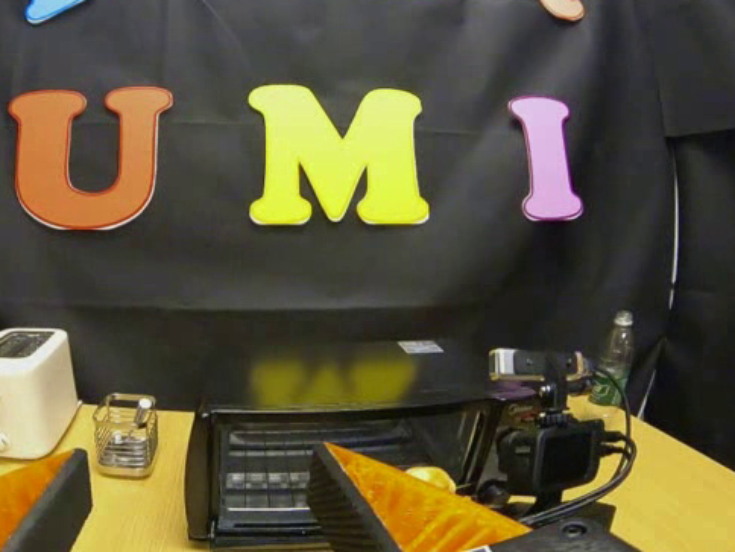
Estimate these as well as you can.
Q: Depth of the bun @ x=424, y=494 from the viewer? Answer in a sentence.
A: The estimated depth of the bun @ x=424, y=494 from the camera is 4.8 inches.
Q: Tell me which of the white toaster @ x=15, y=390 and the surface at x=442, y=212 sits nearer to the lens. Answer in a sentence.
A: Between the white toaster @ x=15, y=390 and the surface at x=442, y=212, the one that comes first in depth is the white toaster @ x=15, y=390.
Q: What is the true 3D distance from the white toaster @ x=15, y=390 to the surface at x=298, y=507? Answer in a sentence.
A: The white toaster @ x=15, y=390 and the surface at x=298, y=507 are 15.2 inches apart.
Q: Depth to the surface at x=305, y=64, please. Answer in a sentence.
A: Seen from the camera, the surface at x=305, y=64 lies at a depth of 34.8 inches.
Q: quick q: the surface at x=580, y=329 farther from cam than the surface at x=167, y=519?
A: yes
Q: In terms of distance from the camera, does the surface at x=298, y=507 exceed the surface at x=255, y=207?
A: no
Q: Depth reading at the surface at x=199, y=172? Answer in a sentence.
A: Relative to the camera, the surface at x=199, y=172 sits at a depth of 33.0 inches.
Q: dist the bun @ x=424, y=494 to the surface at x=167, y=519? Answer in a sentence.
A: The surface at x=167, y=519 lies at a distance from the bun @ x=424, y=494 of about 19.2 inches.
